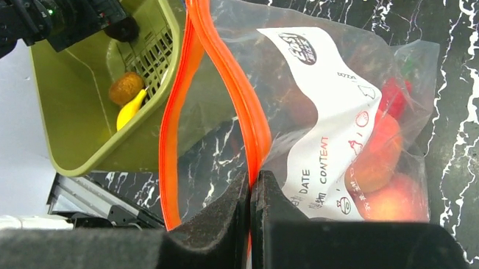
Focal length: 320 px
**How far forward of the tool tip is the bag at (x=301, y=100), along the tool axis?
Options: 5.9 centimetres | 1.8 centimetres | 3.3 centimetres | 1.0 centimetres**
3.3 centimetres

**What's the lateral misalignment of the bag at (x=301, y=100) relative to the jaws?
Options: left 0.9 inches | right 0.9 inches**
right 0.9 inches

